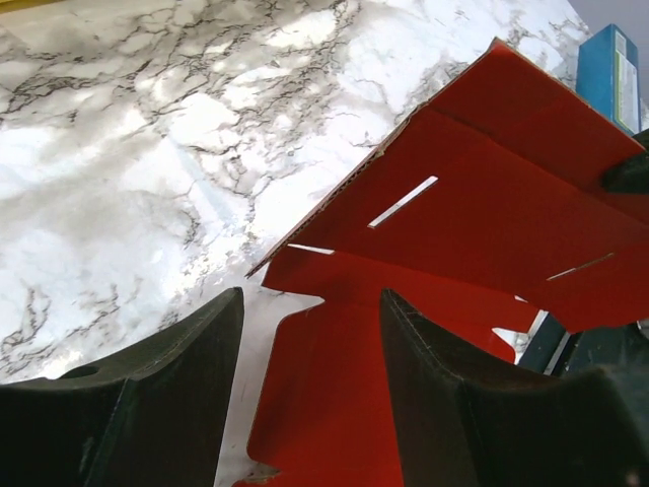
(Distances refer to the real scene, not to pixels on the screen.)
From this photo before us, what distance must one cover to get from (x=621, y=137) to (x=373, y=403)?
141mm

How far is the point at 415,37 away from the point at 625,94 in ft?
0.81

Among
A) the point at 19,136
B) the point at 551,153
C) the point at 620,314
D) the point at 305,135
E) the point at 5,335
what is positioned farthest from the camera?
the point at 305,135

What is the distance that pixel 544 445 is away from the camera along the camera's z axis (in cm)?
4.4

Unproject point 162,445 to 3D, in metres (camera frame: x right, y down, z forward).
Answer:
(-0.033, 0.039, 0.078)

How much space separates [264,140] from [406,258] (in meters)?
0.13

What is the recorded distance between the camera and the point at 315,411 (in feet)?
0.59

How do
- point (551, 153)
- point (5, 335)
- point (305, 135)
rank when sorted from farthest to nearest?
point (305, 135), point (5, 335), point (551, 153)

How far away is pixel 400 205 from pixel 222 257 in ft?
0.38

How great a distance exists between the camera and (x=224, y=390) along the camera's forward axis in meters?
0.12

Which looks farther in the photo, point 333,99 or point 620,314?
point 333,99

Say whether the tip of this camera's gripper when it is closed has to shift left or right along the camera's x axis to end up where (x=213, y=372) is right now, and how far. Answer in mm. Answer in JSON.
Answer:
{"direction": "left", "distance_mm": 26}

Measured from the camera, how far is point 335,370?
0.18 m

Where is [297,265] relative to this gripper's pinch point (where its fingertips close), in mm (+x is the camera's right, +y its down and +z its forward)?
(-6, -12, 13)

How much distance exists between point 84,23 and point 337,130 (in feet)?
0.53

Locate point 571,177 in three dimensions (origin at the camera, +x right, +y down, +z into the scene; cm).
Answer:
(7.9, -2.3, 12.7)

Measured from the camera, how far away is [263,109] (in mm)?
257

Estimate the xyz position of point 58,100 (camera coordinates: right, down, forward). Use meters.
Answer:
(-0.139, -0.076, 0.202)

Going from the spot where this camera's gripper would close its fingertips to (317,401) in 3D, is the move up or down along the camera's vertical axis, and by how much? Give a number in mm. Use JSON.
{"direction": "down", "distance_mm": 51}

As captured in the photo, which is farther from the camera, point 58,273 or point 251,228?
point 251,228

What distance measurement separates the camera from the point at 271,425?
18.3 centimetres

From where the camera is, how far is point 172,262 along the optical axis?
203 mm

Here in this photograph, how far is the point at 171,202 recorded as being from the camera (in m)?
0.21

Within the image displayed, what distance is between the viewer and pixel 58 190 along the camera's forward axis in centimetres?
18.9

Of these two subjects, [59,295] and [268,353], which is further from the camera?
[268,353]

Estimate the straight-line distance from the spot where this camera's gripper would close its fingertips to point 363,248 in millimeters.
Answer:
30

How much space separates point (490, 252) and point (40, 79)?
23.7 centimetres
